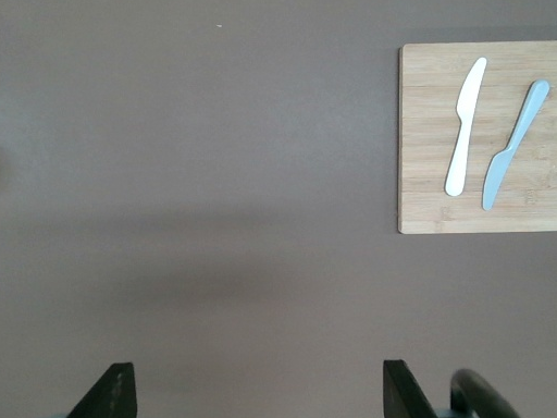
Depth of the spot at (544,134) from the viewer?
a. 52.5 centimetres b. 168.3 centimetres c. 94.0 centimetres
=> a. 52.5 centimetres
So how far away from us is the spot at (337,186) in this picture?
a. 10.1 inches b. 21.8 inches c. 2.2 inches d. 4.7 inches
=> b. 21.8 inches
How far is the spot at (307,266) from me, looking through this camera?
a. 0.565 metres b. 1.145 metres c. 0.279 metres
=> a. 0.565 metres
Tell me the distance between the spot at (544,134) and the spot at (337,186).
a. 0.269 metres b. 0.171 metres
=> a. 0.269 metres
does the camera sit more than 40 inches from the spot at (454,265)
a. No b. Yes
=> a. No
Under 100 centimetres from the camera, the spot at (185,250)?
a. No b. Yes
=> b. Yes
